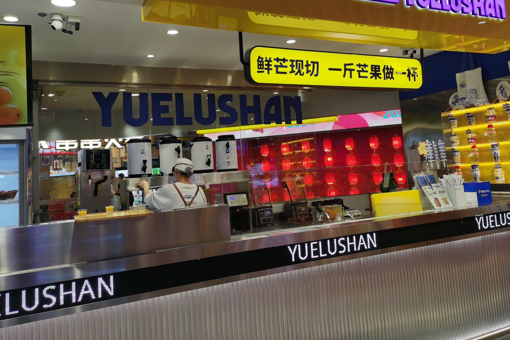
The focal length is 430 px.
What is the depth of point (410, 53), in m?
5.100
